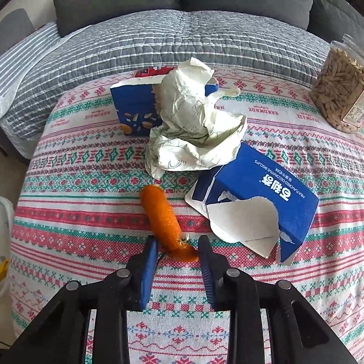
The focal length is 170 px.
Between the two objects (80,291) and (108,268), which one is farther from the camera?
(108,268)

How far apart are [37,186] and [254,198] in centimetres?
23.6

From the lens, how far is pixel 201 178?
0.464 feet

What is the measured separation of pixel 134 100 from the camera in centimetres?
13.7

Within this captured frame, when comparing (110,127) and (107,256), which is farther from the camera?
(110,127)

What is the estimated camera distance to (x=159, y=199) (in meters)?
0.126

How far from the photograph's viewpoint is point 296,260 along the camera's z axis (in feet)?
0.370

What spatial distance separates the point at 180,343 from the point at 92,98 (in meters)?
0.305

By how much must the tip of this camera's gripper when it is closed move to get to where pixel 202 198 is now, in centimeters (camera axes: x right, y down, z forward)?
(1.7, -3.5, 0.8)

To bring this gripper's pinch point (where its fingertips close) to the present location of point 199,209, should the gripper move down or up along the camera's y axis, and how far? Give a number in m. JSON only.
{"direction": "up", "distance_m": 0.025}

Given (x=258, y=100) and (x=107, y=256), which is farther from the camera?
(x=258, y=100)

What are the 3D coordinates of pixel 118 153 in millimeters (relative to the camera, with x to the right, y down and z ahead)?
(-65, -30, 168)

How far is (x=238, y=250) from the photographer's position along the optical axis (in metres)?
0.122

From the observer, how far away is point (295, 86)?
0.207 meters

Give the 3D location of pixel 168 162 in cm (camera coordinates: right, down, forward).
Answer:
(-0.9, -1.4, 12.2)

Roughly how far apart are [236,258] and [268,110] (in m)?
0.176

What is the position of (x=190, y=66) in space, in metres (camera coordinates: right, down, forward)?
(0.006, -0.082, 0.102)

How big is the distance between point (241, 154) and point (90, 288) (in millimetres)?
140

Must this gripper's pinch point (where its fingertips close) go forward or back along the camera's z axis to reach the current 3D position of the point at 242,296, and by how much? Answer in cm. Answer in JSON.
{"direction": "back", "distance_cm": 6.8}

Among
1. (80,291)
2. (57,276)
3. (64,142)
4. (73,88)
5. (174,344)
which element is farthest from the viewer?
(73,88)

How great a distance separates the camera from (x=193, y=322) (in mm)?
99

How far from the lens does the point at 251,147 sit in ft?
0.457

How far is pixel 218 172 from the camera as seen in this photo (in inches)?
5.11

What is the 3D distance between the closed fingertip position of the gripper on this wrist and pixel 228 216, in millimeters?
43

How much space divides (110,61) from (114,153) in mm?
200

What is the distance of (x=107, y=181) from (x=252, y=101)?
19.5 cm

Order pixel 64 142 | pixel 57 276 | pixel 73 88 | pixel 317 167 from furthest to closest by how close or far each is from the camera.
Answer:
pixel 73 88, pixel 64 142, pixel 317 167, pixel 57 276
